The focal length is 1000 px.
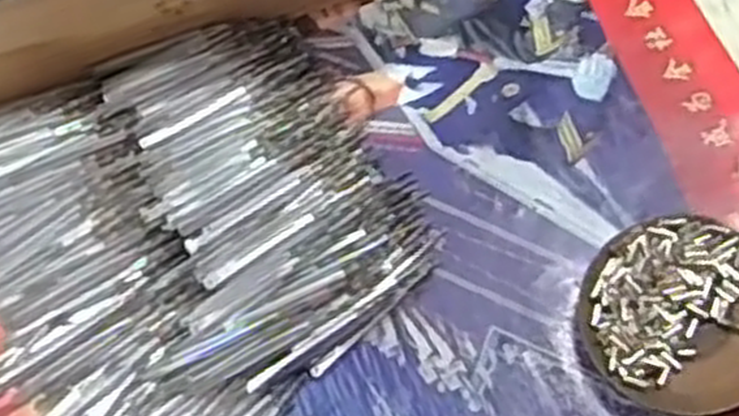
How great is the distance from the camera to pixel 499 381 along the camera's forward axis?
21.56 inches

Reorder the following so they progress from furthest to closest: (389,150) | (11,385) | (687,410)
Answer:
(389,150) → (11,385) → (687,410)

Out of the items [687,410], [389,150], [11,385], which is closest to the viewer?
[687,410]

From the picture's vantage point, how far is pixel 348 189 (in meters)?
0.60

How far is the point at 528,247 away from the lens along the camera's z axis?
585 mm

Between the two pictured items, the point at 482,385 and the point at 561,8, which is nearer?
the point at 482,385

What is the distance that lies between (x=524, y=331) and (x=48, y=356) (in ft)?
0.83

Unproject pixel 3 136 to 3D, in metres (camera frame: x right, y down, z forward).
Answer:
(-0.213, -0.043, 0.637)

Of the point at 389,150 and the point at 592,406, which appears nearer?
the point at 592,406

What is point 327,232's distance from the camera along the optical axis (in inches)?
22.96

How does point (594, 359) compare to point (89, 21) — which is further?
point (89, 21)

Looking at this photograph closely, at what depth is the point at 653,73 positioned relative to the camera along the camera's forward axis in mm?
626

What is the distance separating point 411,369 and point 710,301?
0.17 meters

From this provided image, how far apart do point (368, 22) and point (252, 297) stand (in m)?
0.21

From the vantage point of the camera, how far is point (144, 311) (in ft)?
1.88

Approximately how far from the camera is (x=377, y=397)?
55.6cm

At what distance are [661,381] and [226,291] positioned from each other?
24.1 cm

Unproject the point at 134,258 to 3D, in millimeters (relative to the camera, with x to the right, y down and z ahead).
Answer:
(-127, 28, 582)

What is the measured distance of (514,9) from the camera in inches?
26.16

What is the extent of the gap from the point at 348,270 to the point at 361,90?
0.13 m

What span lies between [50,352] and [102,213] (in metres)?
0.08

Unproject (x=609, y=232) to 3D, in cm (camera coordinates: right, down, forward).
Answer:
(14.1, 1.5, 57.8)

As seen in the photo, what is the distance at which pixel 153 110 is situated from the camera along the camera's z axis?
63.4 centimetres
